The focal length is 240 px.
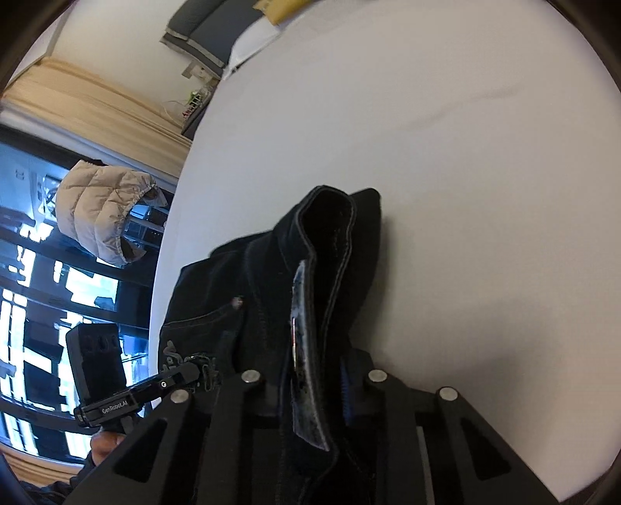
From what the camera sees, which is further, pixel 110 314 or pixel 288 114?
pixel 110 314

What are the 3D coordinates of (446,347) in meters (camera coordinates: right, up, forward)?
(0.074, -0.042, 0.108)

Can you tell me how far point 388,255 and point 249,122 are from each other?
0.392 meters

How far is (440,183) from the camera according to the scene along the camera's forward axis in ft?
0.431

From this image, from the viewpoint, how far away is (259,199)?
26.7cm

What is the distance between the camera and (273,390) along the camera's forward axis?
0.076 m

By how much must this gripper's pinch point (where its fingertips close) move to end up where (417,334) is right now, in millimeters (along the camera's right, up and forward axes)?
(60, -1, -8)

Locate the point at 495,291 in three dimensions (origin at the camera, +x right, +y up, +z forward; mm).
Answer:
(98, -12, 97)

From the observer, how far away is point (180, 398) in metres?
0.061

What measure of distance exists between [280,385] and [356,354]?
3.4 cm

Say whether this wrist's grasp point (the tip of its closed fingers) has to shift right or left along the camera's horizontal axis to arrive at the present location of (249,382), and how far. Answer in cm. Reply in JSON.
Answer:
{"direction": "left", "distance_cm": 2.2}

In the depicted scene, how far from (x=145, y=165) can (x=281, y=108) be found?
173.3 centimetres

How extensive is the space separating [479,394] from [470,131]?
173 millimetres

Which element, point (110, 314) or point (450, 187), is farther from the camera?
point (110, 314)

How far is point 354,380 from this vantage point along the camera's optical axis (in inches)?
3.04

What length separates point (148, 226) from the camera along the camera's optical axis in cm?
123.5

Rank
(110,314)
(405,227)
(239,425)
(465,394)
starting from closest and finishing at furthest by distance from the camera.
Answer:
(239,425) < (465,394) < (405,227) < (110,314)

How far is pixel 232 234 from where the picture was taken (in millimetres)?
284

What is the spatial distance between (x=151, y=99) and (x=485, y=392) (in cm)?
278.4

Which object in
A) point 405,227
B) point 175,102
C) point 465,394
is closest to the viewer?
point 465,394

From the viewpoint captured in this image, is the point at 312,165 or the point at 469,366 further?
the point at 312,165

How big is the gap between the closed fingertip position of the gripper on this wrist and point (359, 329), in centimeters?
3.4

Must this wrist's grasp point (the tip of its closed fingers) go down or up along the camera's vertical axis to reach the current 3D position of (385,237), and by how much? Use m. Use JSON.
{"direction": "up", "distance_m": 0.057}

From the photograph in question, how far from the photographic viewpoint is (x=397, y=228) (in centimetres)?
14.8

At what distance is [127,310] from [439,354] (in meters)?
1.700

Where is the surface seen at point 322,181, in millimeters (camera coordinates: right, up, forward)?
(11, 78, 204)

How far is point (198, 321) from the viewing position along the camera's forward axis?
23.4 cm
